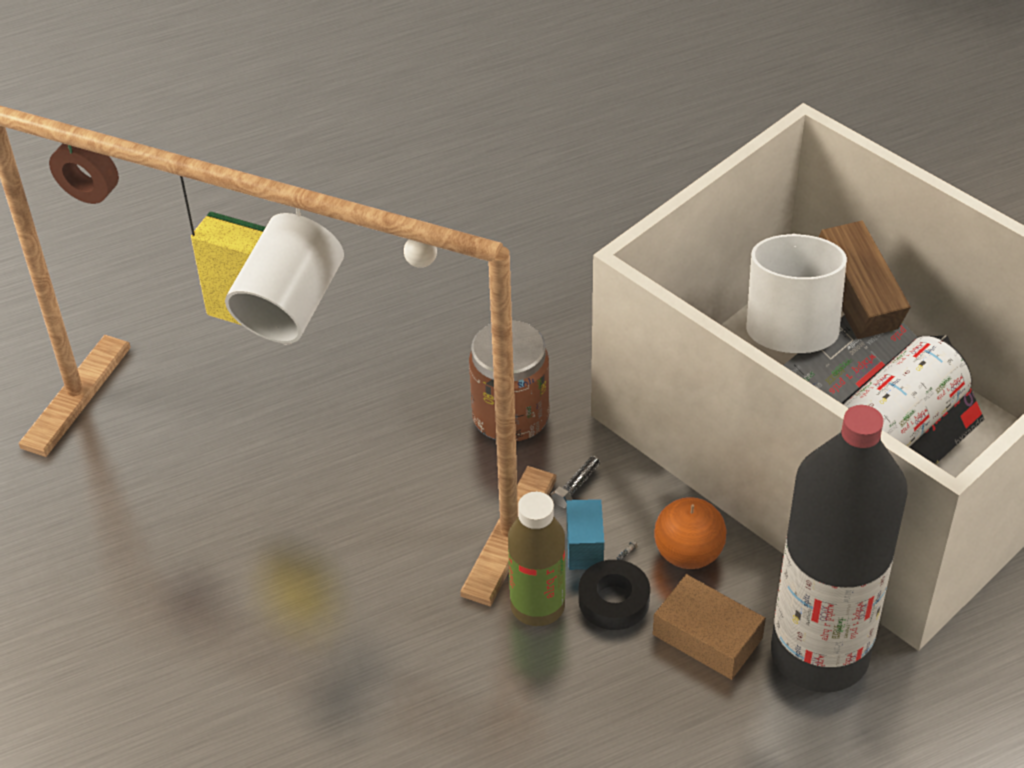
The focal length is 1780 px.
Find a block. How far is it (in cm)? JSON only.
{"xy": [584, 533], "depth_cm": 162.5}
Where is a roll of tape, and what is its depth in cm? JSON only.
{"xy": [78, 179], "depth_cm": 156.8}
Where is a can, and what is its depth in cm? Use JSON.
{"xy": [916, 388], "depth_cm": 156.0}
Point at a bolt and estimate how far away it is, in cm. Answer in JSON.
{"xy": [574, 482], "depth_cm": 169.9}
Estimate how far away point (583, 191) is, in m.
2.001
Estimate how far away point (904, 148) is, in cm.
203.8
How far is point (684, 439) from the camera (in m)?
1.671
